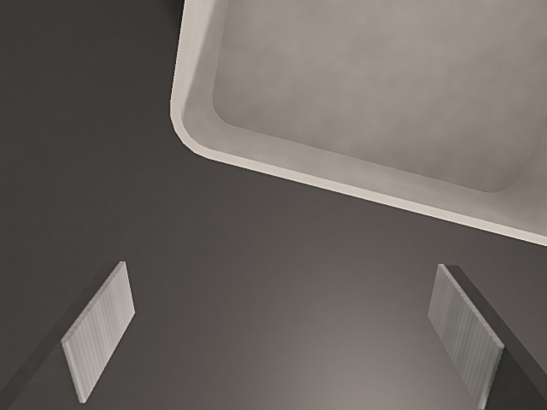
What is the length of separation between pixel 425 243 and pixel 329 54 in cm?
17.4

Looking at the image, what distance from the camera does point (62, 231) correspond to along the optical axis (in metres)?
0.328

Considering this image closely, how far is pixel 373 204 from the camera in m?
0.302

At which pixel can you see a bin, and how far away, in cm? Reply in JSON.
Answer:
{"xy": [377, 101], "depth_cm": 27.0}

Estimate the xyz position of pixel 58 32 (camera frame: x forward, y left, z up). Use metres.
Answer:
(0.268, 0.157, 0.126)

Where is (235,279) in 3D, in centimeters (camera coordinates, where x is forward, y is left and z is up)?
(33.6, 3.5, -6.9)

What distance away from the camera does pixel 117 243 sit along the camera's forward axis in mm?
329

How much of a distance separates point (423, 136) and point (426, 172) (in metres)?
0.029

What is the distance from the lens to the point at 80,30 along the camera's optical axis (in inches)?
10.49

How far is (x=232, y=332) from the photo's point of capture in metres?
0.358

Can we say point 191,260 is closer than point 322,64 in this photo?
No

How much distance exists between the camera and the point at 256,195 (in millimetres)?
305

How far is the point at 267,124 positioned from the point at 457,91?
14.0 centimetres

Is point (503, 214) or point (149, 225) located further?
point (149, 225)

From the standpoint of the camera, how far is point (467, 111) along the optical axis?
26.9cm

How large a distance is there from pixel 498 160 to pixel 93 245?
347 mm

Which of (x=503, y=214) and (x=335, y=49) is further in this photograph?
(x=335, y=49)

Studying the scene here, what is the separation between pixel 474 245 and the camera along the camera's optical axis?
0.310m
